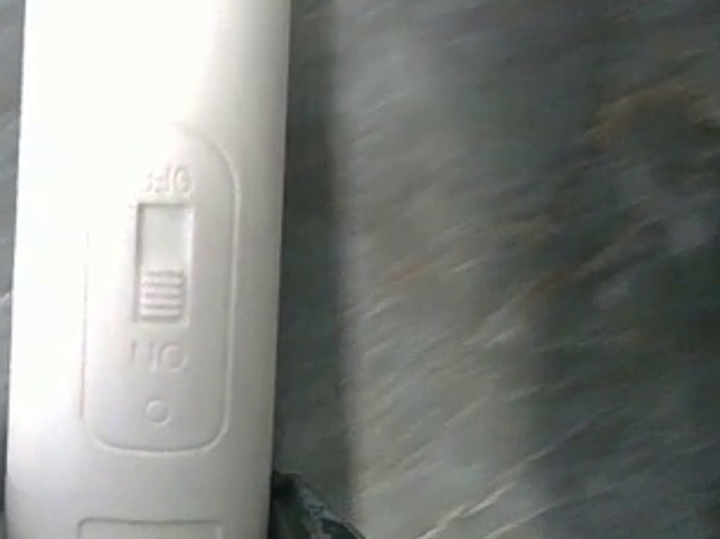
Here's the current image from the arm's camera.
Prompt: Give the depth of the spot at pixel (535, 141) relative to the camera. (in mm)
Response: 164 mm.

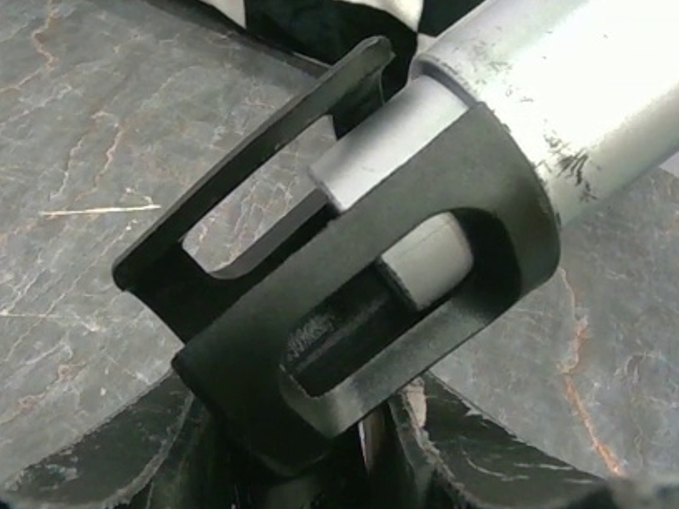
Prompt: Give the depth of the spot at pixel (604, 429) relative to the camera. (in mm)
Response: 395 mm.

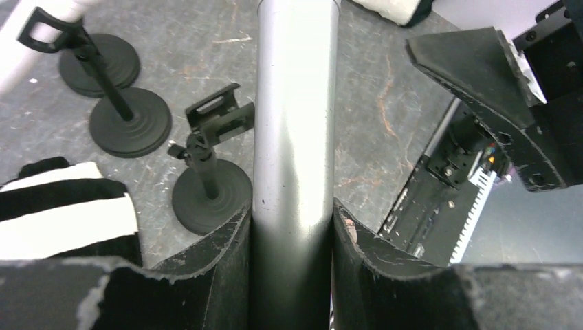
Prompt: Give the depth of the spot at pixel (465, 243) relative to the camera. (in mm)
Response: 470 mm.

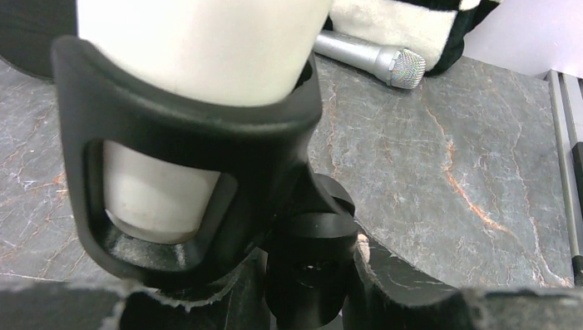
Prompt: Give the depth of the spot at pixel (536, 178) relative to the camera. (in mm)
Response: 352 mm.

